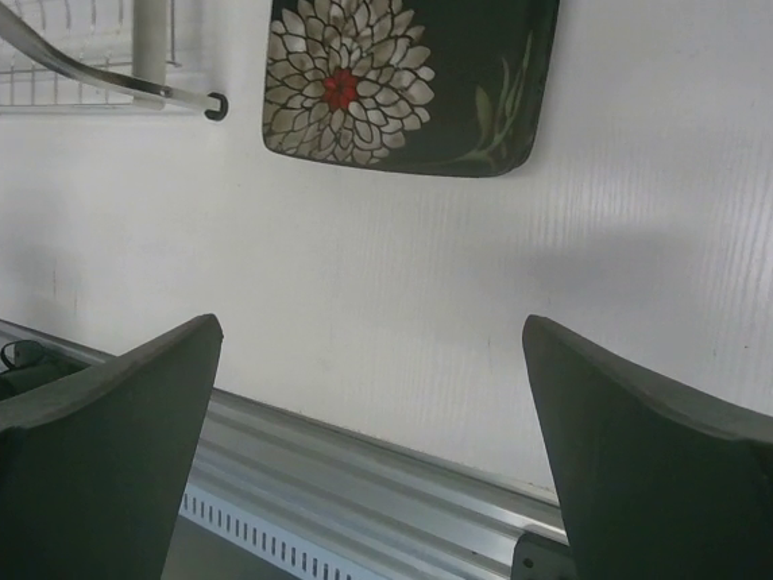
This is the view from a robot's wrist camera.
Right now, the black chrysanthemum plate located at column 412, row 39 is 24.9 centimeters from the gripper tips.
